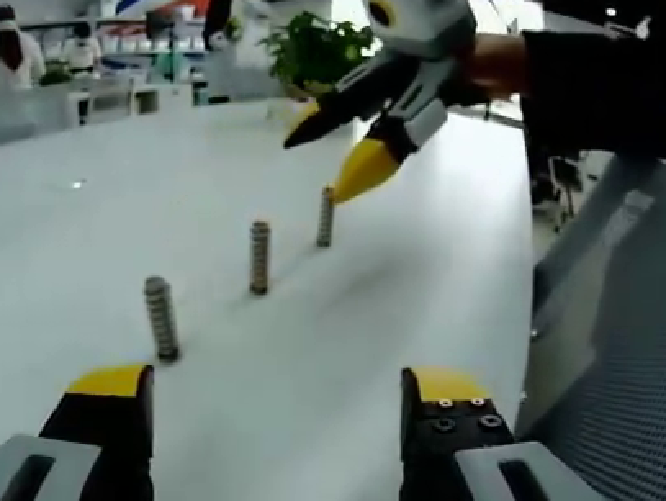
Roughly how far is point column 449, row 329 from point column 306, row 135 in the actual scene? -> 198 mm
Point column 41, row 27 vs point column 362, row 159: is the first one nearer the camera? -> No.
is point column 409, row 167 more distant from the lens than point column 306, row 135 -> Yes.
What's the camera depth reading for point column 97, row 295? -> About 227 mm from the camera.
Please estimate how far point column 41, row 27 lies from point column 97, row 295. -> Around 4716 mm, point to point.
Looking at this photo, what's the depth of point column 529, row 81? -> Its depth is about 228 mm.
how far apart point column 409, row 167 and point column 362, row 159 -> roughly 460 mm
